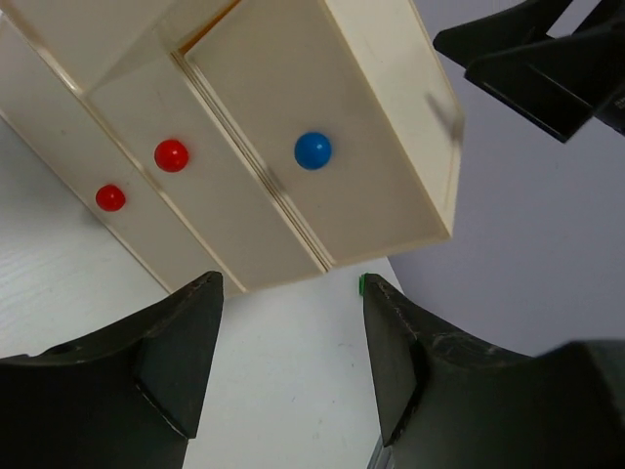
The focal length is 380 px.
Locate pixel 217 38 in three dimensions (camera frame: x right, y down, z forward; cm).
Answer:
(-4.2, -9.6, 18.4)

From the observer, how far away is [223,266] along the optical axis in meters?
0.283

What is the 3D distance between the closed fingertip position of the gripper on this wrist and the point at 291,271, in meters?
0.110

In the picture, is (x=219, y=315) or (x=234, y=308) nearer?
(x=219, y=315)

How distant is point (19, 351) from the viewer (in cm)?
24.1

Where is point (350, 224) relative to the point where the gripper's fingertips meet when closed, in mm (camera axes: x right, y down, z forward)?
(31, -25, 74)

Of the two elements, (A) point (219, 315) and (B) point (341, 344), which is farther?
(B) point (341, 344)

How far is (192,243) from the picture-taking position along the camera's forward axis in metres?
0.280

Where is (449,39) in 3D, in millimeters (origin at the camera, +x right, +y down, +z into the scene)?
(116, -160, 306)

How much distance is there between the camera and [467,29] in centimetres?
30.1

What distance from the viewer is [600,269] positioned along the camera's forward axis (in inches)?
23.54

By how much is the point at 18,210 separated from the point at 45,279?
51 millimetres

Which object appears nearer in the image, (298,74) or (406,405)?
(406,405)

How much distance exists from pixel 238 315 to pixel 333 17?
0.296 metres

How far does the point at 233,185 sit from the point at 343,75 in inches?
3.70

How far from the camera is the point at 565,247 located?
60.8cm

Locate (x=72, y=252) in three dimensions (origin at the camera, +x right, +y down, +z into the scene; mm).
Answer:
(-172, 11, 281)

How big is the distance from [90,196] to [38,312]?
89 millimetres

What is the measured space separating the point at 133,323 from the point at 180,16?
0.101m

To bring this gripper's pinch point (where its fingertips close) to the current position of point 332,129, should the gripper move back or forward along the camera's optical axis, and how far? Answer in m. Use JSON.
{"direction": "forward", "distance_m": 0.043}

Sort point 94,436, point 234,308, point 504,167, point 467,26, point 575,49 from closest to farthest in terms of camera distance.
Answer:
point 94,436 < point 575,49 < point 467,26 < point 234,308 < point 504,167

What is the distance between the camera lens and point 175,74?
0.655ft

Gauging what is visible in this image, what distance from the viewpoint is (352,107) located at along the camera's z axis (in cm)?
18.2

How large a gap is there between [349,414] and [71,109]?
44.2cm

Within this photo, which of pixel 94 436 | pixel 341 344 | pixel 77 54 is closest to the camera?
pixel 94 436

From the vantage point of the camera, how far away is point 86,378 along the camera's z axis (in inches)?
2.31

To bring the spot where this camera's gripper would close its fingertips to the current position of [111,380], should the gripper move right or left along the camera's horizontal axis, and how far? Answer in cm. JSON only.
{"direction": "left", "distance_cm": 2.8}
